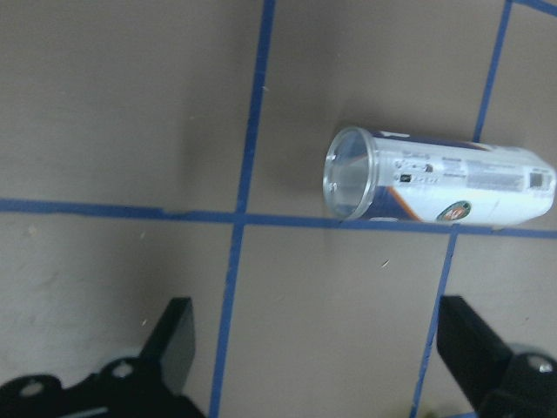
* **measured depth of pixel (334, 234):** 390 millimeters
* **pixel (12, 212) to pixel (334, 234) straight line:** 264 millimeters
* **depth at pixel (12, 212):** 292 millimeters
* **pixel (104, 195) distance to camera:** 312 millimeters
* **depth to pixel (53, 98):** 287 millimeters
